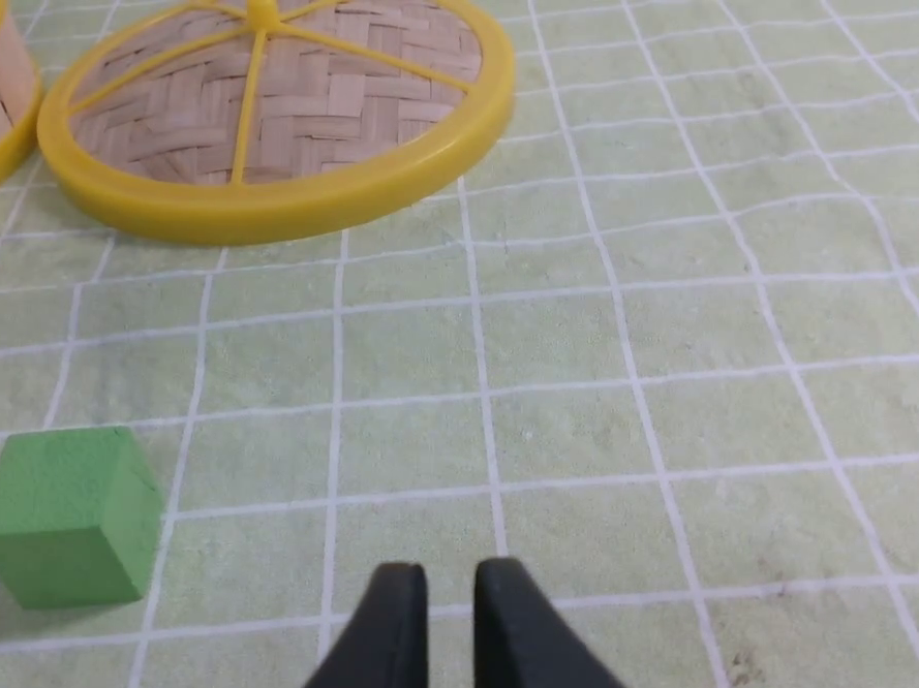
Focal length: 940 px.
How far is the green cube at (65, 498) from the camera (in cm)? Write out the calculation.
Physical span ≈ 4.8 cm
Edge pixels: (61, 431), (72, 606)
Span in pixels = √((72 − 61)² + (606 − 431)²) = 175 px
Distance = focal length × physical span ÷ span in pixels = 940 × 4.8 ÷ 175 = 25.8 cm
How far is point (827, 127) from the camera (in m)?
0.392
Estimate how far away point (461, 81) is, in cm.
41.4
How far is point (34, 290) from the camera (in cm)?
36.4
